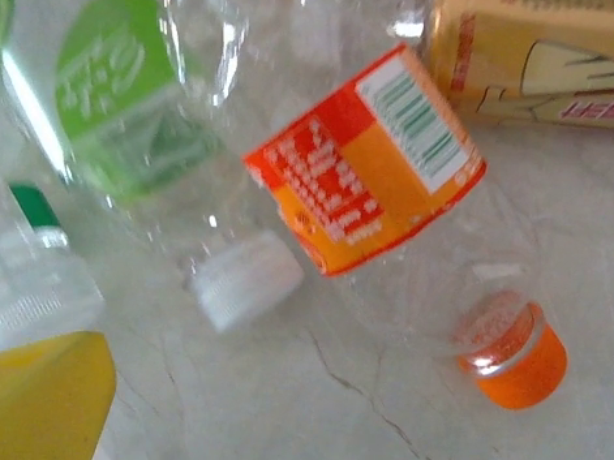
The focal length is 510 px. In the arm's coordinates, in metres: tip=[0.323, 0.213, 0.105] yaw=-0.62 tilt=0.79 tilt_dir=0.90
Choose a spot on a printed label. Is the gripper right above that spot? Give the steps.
Printed label: at (381, 159)
Spot straight below the gripper: (354, 349)
Error right in the image ≈ 0.005 m
Error up in the image ≈ 0.045 m
Image right, in the arm's axes = (cos(yaw), sin(yaw)) = (cos(-0.62), sin(-0.62)) = (0.814, -0.581)
Image up, in the arm's axes = (-sin(yaw), cos(yaw)) = (0.581, 0.814)
Move = error right × image right + error up × image up = 0.005 × (0.814, -0.581) + 0.045 × (0.581, 0.814) = (0.030, 0.034) m
Target = tip + move = (0.323, 0.213) + (0.030, 0.034) = (0.353, 0.247) m
Length of the move = √(0.030² + 0.034²) = 0.045 m
Lined up (within 0.02 m)? 0.045 ≥ 0.02, so no
